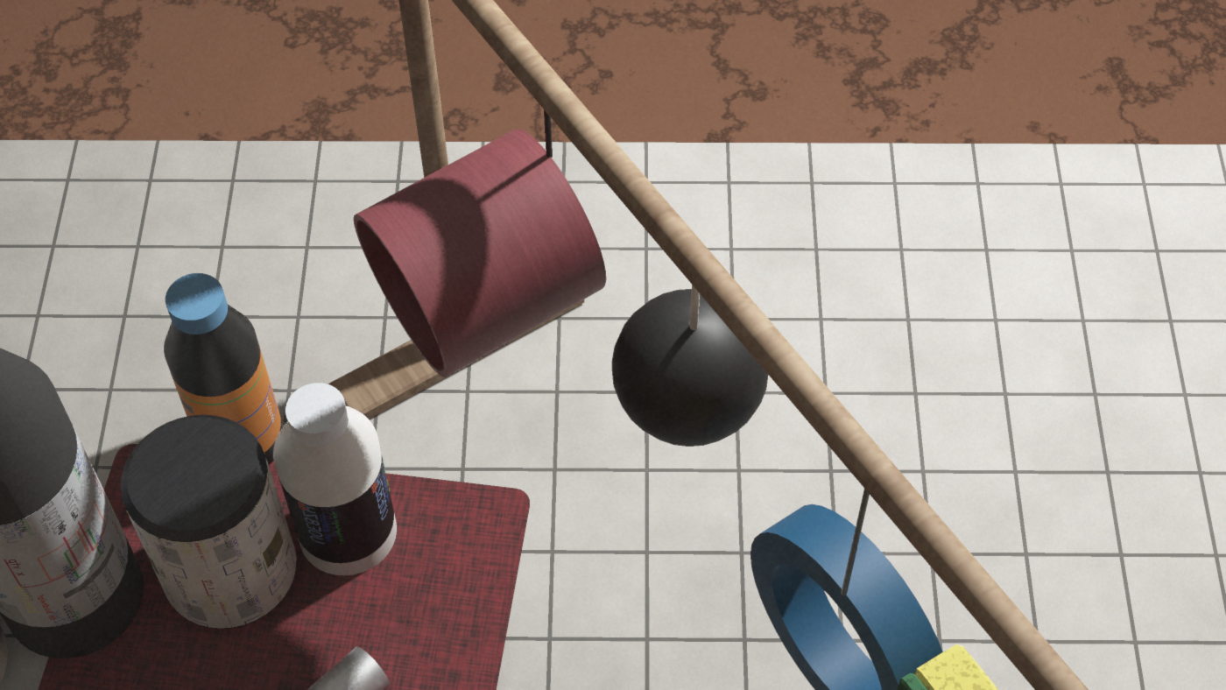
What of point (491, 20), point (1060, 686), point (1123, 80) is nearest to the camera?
point (1060, 686)

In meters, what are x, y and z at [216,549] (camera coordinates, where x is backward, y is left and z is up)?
(-0.929, 0.200, -0.103)

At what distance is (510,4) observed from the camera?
2.280m

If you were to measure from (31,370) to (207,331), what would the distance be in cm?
11.5

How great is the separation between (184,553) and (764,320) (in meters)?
0.378

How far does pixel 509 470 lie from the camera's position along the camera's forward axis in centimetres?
106.1

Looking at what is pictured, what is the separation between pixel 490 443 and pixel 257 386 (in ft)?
0.474

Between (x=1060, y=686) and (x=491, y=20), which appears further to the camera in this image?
(x=491, y=20)

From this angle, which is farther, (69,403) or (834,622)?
(69,403)

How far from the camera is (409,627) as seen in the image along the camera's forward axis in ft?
3.299

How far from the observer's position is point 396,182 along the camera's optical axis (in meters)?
1.180

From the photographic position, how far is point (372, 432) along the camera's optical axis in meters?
0.963

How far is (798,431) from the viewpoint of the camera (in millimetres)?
1075

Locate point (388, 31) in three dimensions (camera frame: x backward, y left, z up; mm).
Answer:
(-2255, 275, 384)

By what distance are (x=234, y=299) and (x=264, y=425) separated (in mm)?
126

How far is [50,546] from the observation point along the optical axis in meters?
0.903

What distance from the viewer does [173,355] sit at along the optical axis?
974 millimetres

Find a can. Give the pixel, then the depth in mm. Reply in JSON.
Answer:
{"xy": [210, 520], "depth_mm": 918}
